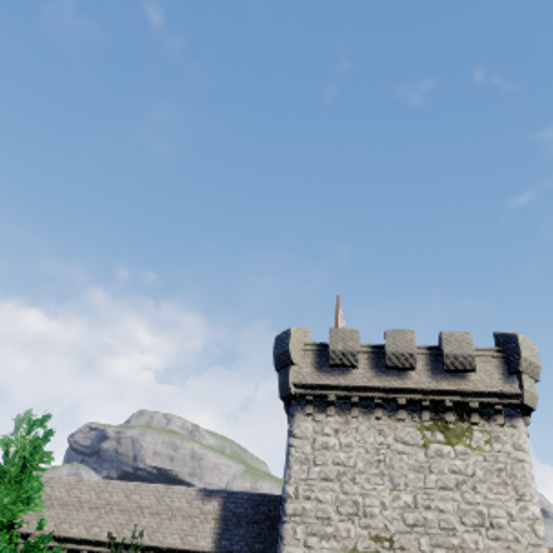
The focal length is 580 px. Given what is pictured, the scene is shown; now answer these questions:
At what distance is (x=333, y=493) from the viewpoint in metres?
24.8

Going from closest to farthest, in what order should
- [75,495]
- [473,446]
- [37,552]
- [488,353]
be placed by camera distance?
[37,552] → [473,446] → [488,353] → [75,495]

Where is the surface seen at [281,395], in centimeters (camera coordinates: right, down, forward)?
(19, 528, 2762)

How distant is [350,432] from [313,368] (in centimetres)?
321

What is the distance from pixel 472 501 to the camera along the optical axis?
2401 cm

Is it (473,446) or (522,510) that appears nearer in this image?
(522,510)

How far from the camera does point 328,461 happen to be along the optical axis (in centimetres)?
2561

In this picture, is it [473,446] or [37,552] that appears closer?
[37,552]

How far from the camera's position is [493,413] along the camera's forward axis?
2590 cm

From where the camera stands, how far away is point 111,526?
27670 millimetres

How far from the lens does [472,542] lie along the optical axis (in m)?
23.2

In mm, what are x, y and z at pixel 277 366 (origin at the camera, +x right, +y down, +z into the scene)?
(26, 4096, 28408)

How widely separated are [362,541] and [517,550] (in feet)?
18.2

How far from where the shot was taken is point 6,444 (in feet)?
32.2

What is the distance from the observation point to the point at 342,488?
2490 centimetres

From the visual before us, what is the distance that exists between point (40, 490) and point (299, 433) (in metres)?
18.0

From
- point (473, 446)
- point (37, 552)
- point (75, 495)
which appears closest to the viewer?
point (37, 552)

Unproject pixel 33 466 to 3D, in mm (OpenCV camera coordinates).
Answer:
(-3934, 3007, 9741)

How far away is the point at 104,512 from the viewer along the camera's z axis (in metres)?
28.1

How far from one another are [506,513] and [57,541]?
63.3ft

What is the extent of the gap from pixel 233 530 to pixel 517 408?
13.3 meters

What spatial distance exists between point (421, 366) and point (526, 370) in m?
4.40

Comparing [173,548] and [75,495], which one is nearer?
[173,548]
